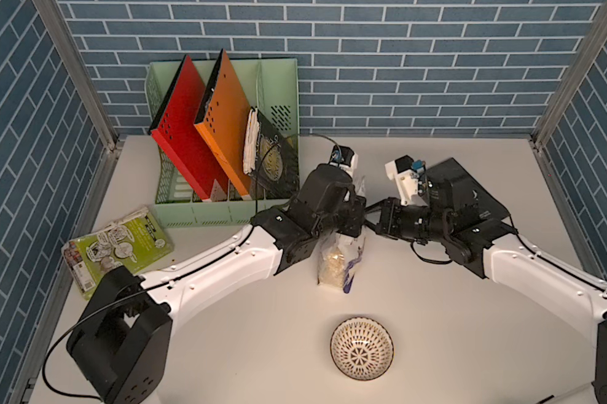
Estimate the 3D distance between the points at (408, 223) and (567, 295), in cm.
27.4
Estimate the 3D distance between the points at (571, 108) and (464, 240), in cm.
71.1
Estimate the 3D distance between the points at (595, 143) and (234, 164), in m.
0.831
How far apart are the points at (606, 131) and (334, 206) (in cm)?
74.0
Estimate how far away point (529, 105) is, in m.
1.202
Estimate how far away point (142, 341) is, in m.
0.437
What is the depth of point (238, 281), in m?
0.552
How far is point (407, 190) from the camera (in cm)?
79.1
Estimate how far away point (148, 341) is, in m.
0.434
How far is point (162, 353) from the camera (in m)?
0.464
